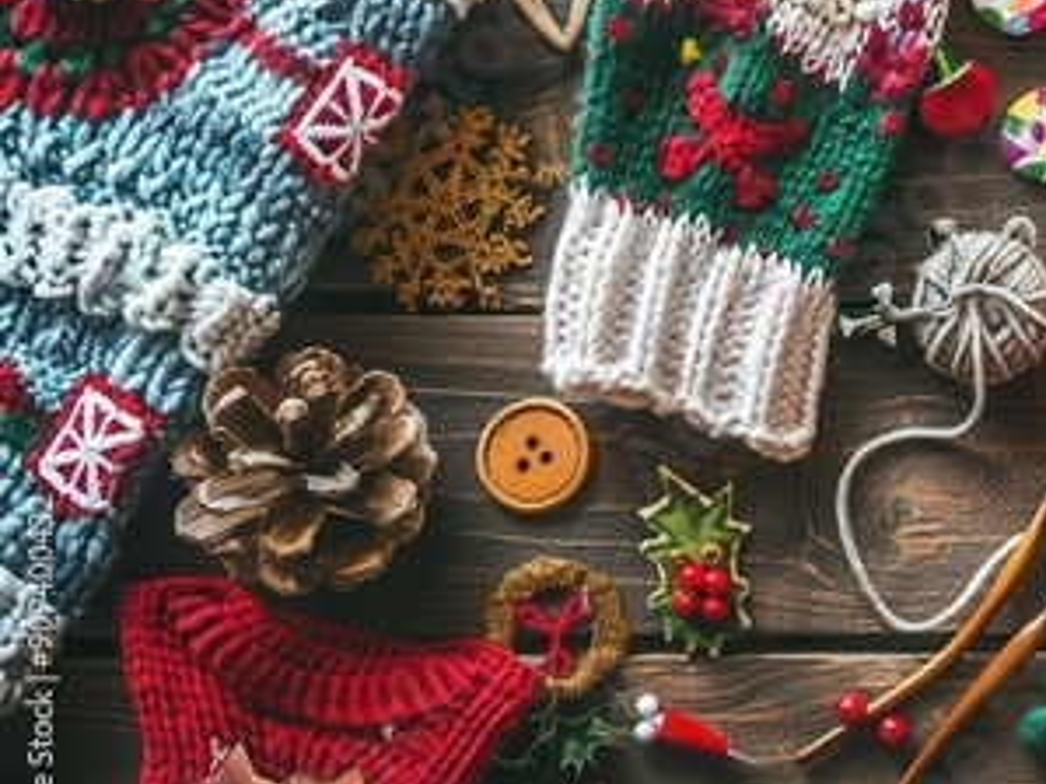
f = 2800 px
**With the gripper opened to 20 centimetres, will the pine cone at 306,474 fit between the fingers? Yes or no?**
Yes

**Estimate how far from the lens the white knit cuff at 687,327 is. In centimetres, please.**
About 76.9 centimetres

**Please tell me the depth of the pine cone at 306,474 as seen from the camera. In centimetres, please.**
About 73.4 centimetres

